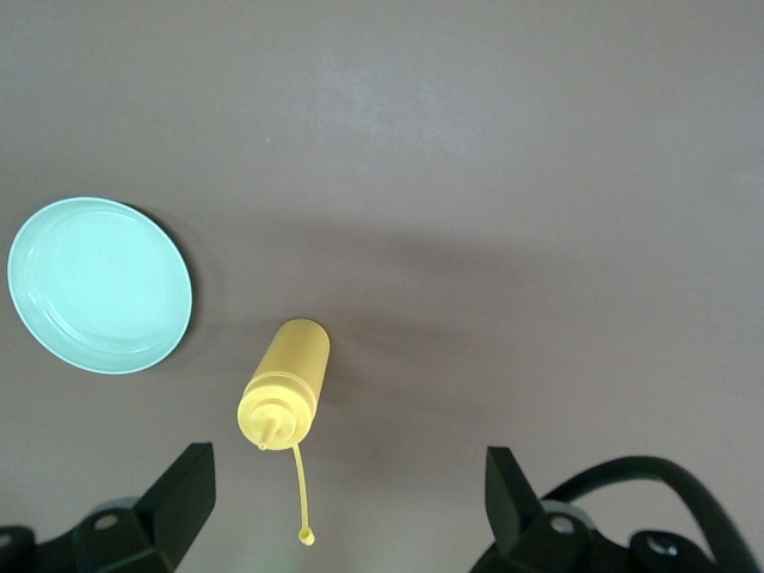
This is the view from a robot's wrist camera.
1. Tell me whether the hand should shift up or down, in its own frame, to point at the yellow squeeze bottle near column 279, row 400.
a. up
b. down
b
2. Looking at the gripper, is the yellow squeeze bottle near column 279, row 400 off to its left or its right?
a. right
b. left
b
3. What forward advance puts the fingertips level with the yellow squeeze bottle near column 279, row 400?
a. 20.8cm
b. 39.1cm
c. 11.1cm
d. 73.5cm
a
